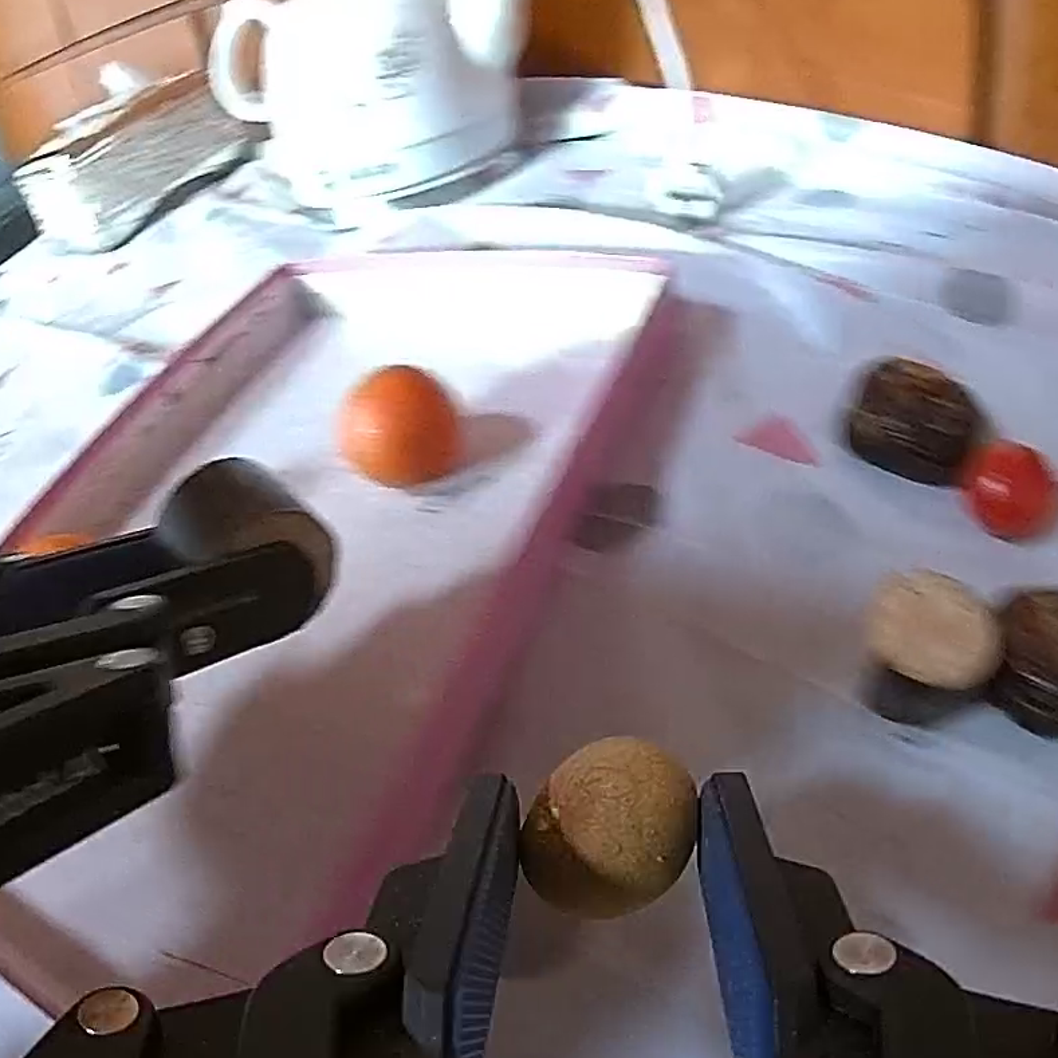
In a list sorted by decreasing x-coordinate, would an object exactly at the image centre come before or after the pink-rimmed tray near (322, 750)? Before
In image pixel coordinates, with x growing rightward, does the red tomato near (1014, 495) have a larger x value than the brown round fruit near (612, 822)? Yes
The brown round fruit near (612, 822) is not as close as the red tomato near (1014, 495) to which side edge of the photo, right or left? Right
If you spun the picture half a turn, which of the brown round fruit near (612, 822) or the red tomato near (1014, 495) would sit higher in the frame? The brown round fruit
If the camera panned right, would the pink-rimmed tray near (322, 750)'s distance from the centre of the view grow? Yes
